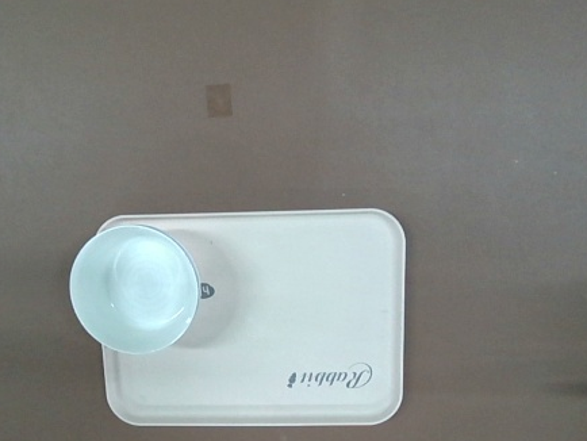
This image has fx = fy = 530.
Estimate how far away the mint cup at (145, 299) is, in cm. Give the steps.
Physical size ≈ 12.1 cm
Edges: (87, 242), (180, 334)
Size in pixels = √((180 − 87)² + (334 − 242)²) = 131 px
Distance = focal length × physical size ÷ size in pixels = 530 × 12.1 ÷ 131 = 49.0 cm
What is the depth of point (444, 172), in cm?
50.0
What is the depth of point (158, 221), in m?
0.524
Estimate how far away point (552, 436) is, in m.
0.540
